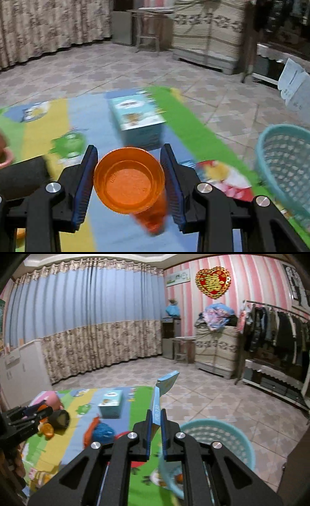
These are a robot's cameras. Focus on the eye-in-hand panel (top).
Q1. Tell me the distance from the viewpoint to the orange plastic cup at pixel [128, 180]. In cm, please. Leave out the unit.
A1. 10.6

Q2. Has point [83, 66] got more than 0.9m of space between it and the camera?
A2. yes

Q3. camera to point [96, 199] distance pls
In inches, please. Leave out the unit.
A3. 10.1

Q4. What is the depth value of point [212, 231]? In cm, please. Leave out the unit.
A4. 5.7

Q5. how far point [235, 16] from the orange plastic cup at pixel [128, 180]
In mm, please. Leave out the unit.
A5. 2032

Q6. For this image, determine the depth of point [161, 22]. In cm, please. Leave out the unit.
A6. 236.7

